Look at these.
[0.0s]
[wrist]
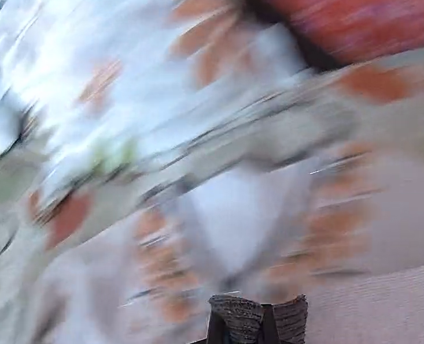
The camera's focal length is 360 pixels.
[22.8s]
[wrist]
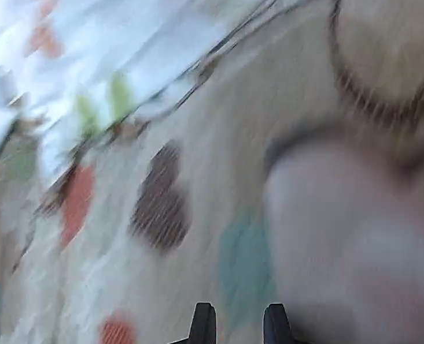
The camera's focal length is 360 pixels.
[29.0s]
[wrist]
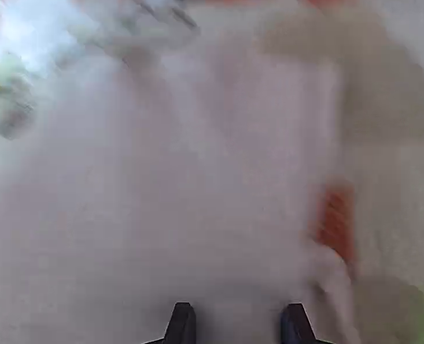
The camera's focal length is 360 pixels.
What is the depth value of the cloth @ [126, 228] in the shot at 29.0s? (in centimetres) 14.1
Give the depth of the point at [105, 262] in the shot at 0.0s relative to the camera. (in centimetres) 40.2
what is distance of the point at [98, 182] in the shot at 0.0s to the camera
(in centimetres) 50.8
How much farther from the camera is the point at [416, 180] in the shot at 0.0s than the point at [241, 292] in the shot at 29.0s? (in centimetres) 15.3
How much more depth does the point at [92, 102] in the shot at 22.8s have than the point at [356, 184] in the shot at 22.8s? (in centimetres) 18.2
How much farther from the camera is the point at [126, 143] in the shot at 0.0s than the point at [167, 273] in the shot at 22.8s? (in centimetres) 25.2
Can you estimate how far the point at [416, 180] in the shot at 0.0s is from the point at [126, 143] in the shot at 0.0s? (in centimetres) 35.2
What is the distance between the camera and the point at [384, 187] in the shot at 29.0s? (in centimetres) 17.3
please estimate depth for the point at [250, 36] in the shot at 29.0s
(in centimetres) 31.1
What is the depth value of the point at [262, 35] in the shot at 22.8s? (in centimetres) 21.7
